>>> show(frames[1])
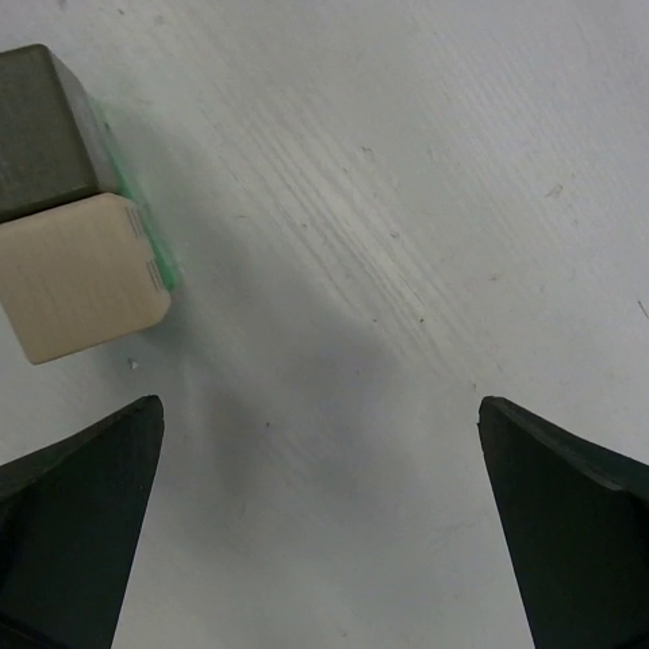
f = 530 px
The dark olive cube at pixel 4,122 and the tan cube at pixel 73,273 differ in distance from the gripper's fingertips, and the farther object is the dark olive cube.
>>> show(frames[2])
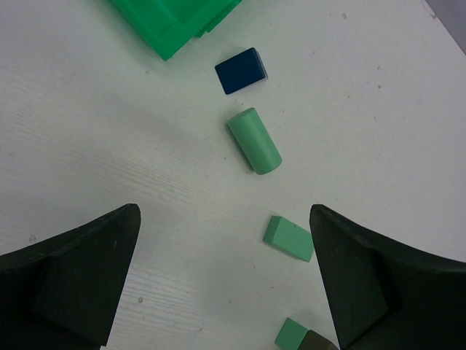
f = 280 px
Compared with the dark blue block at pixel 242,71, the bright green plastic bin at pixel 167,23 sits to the left in the photo.
